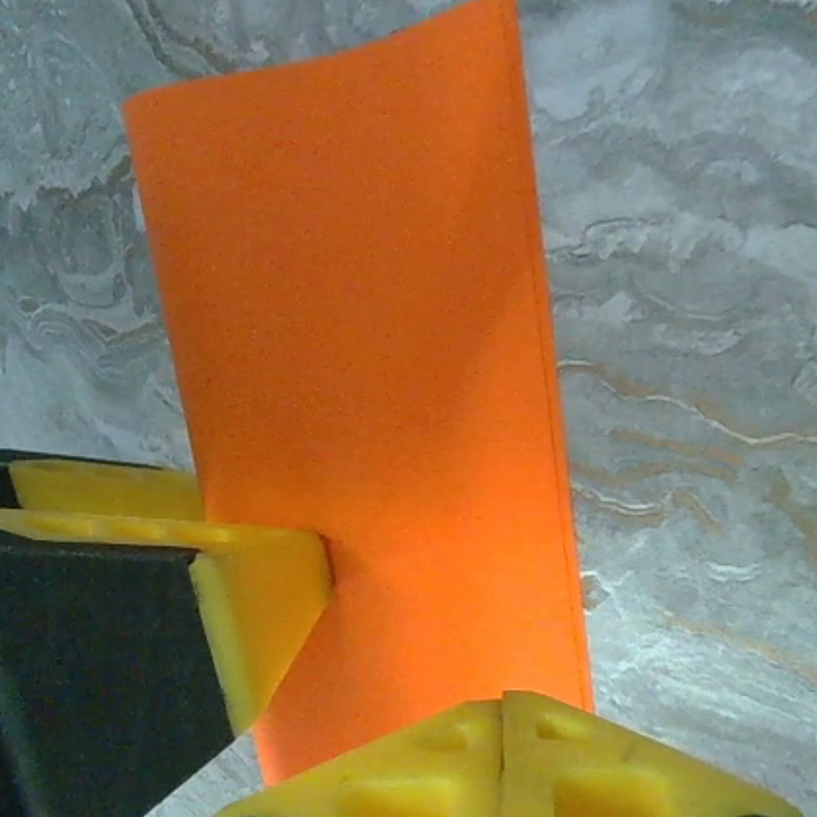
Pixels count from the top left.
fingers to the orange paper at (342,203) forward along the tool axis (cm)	8.8
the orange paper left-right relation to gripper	left
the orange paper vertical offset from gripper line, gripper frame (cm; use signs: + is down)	-5.1
